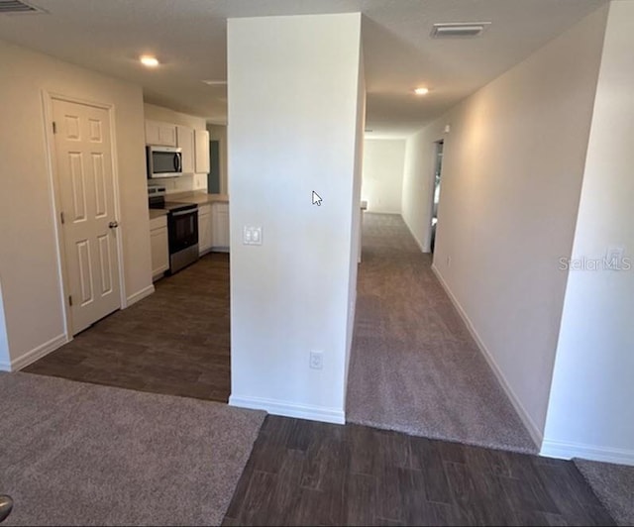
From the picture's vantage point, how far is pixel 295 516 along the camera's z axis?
1895 mm

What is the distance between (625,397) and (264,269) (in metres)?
2.11

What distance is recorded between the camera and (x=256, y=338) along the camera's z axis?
8.60 feet

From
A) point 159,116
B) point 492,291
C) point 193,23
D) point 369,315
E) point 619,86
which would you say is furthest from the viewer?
point 159,116

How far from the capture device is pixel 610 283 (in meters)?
2.13

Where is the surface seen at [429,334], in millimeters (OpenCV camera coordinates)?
(1066, 671, 3955)

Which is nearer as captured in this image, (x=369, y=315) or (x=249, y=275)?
(x=249, y=275)

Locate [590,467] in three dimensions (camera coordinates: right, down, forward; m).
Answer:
(1.48, 1.10, 2.26)

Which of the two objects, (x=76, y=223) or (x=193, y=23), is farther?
(x=76, y=223)

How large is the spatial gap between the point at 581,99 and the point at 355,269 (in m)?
2.19

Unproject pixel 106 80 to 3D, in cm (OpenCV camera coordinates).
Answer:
(-191, -166, 379)

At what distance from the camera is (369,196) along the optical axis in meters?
13.0

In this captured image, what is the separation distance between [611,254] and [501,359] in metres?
1.24

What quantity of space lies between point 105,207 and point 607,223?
3945mm

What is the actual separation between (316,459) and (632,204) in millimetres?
2062

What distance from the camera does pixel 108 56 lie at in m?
3.11

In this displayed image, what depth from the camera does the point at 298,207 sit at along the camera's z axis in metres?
2.40

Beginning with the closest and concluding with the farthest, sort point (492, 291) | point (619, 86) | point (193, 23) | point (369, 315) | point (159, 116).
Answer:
point (619, 86) → point (193, 23) → point (492, 291) → point (369, 315) → point (159, 116)

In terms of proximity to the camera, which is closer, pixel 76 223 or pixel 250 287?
pixel 250 287

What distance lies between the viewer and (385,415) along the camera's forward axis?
264 cm

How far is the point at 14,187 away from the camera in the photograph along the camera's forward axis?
116 inches

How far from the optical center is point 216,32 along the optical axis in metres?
2.45

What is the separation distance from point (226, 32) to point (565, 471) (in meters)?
3.08
